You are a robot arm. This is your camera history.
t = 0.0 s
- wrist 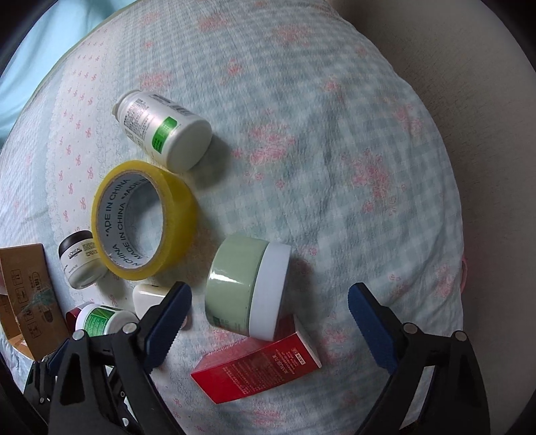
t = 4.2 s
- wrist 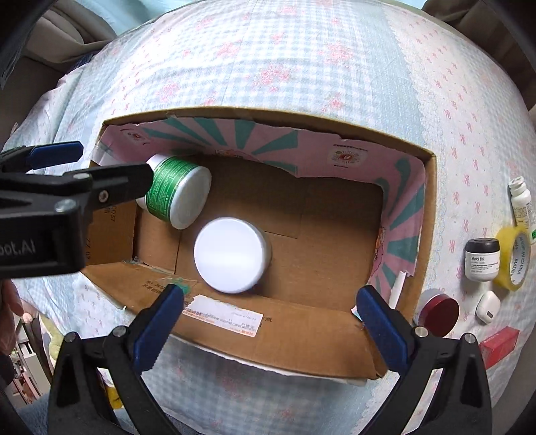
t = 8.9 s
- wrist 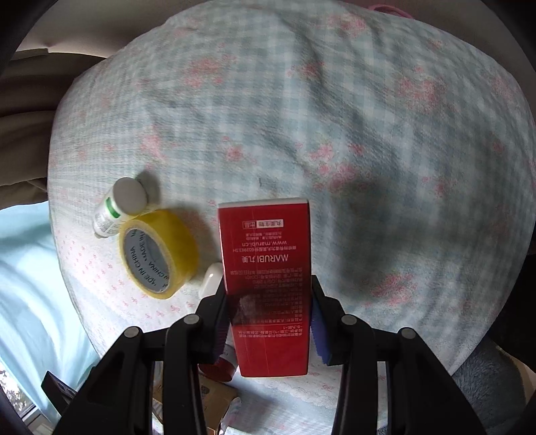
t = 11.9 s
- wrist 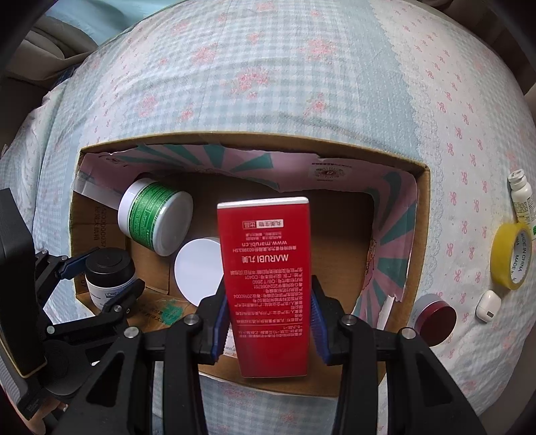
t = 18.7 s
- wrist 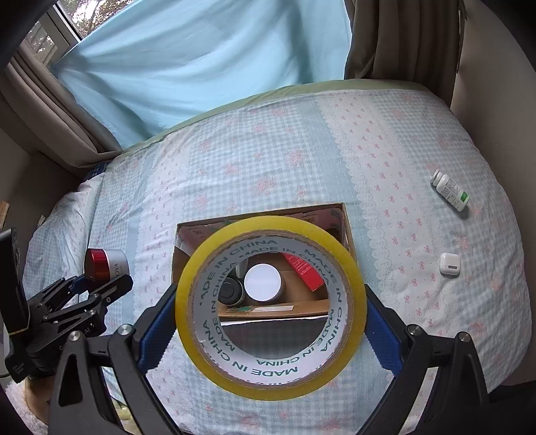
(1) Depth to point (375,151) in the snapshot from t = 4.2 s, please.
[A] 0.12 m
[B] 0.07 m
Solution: A
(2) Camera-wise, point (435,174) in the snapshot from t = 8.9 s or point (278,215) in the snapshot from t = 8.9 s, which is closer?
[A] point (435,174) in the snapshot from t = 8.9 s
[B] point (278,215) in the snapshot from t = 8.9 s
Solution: B
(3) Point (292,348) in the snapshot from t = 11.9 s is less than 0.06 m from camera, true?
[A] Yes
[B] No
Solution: B
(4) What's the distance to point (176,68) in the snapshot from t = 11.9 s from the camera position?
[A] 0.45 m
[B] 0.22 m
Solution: B
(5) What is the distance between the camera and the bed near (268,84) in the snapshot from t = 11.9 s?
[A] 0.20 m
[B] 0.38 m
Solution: A
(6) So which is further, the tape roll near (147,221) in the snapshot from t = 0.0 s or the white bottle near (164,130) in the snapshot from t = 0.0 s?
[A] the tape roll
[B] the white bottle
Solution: A
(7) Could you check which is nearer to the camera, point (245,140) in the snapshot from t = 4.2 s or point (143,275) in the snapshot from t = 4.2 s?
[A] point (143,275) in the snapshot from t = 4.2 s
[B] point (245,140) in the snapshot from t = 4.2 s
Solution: B
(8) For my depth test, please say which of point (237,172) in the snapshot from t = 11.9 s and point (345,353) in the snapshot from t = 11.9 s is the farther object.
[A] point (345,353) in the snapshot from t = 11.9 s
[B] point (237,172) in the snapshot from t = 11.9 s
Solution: B
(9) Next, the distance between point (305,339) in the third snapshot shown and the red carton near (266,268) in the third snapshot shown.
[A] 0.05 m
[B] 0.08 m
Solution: A
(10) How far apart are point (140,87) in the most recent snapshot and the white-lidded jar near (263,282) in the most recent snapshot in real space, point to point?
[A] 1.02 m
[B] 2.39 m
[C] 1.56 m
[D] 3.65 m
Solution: A
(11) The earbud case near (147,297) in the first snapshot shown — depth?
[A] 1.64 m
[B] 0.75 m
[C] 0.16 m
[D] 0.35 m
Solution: C
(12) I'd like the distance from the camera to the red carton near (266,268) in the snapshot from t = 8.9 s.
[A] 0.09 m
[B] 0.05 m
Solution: A
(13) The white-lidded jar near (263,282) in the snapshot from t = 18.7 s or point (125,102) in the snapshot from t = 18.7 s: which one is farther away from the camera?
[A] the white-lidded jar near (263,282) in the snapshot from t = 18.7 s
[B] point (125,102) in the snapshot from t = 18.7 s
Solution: B
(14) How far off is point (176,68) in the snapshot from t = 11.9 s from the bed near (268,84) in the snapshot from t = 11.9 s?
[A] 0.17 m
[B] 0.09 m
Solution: A
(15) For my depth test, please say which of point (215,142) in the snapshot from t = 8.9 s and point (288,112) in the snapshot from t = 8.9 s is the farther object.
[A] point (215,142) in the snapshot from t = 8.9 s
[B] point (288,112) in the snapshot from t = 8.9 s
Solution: A
